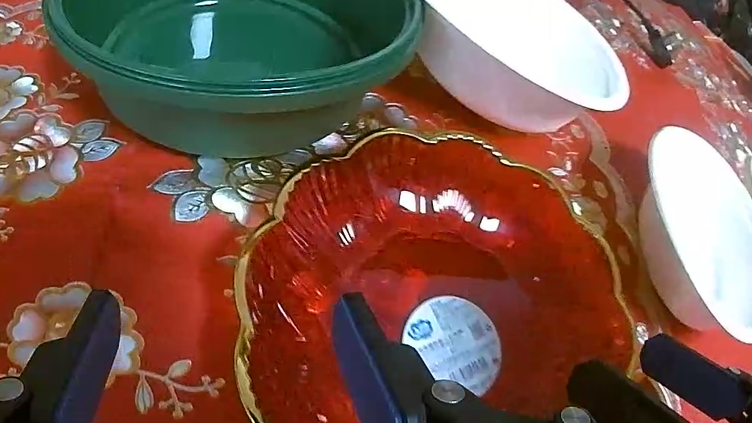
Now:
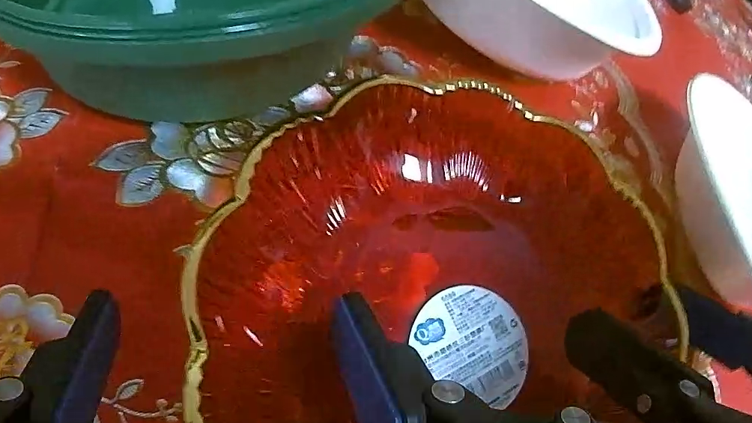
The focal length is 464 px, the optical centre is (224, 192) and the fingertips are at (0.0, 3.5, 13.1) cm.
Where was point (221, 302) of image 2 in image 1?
[263, 299]
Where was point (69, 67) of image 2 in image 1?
[129, 104]
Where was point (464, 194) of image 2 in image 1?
[450, 224]
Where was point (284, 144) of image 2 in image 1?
[310, 179]
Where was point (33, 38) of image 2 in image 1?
[105, 76]
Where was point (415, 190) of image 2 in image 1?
[411, 219]
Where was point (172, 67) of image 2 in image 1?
[217, 112]
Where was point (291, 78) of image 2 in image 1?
[314, 128]
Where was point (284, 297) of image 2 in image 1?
[310, 298]
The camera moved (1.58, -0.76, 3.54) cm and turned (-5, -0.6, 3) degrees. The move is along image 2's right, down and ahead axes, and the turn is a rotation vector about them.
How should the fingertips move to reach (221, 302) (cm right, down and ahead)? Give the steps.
In image 1: (263, 299)
Lens distortion: small
With the camera's turn undone = (263, 299) rotated by (5, 0.6, -3) degrees = (272, 255)
Shift in x = 272 - 221 = 51 px
Pixels from centre = 272 - 224 = 48 px
Depth = (focal length · move right - pixels from centre · move ahead) / shift = (464 · 1.58 - 48 · 3.54) / 51 = (733.12 - 169.92) / 51 = 563.2 / 51 = 11.0 cm
Right of the camera = (x - centre x) · depth / focal length = (221 - 224) · 11.0 / 464 = -0.1 cm
Down from the camera = (y - centre y) · depth / focal length = (302 - 192) · 11.0 / 464 = 2.6 cm
From the fingertips = (right, down, depth) - fingertips = (-0.1, 2.6, 11.0) - (0.0, 3.5, 13.1) = (-0.1, -0.9, -2.1) cm
Would the fingertips close on that exact spot? maybe
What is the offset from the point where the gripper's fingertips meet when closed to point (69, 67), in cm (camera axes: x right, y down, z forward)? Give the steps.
In image 1: (129, 104)
Lens distortion: too large to triangulate
Estimated depth ≈ 13.6 cm
Right of the camera ≈ -4.9 cm
Down from the camera ≈ -3.9 cm
From the fingertips = (right, down, depth) - fingertips = (-4.9, -3.9, 13.6) - (0.0, 3.5, 13.1) = (-4.9, -7.4, 0.5) cm
Would the fingertips close on that exact spot? no
